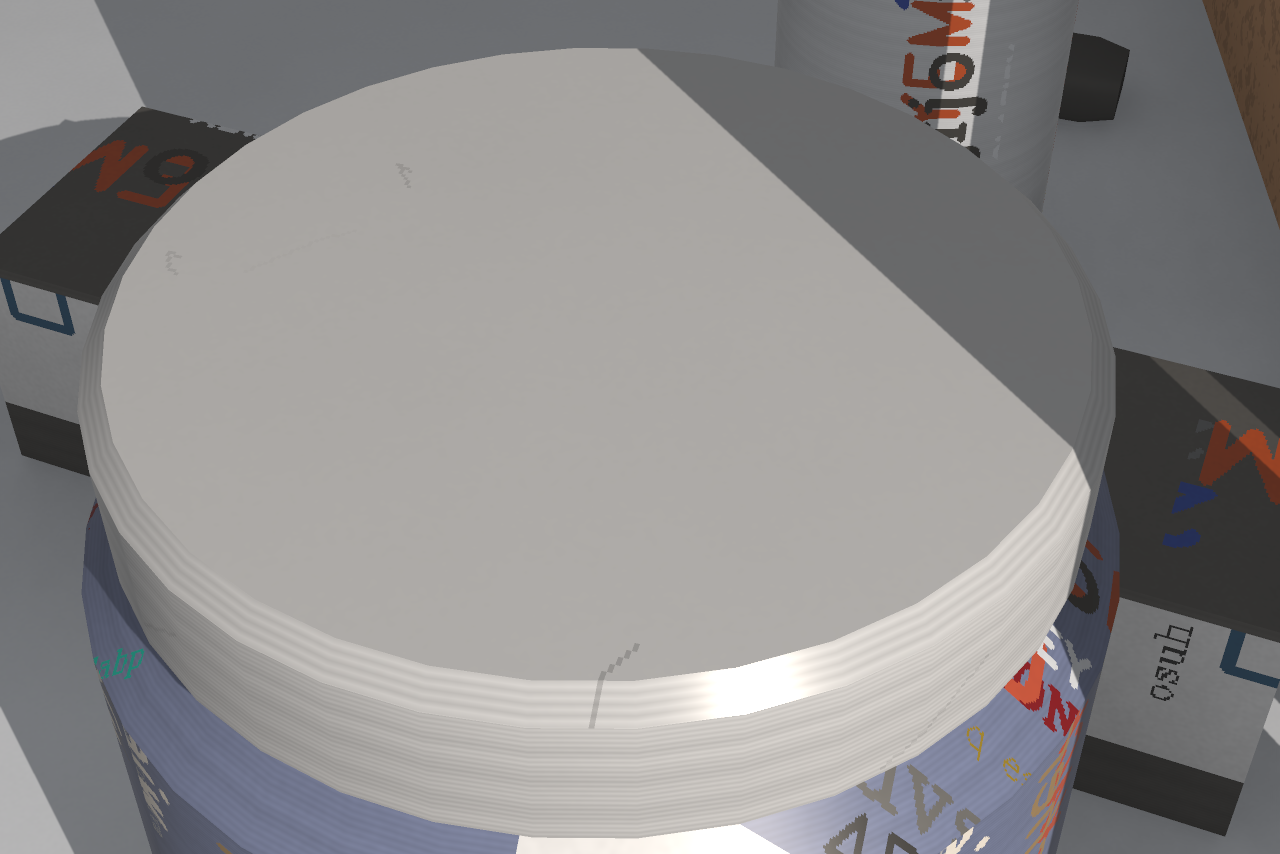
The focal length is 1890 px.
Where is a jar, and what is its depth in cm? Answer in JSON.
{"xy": [600, 478], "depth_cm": 12.5}
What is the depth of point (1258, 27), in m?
0.348
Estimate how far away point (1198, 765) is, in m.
0.230
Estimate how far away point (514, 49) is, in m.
0.376
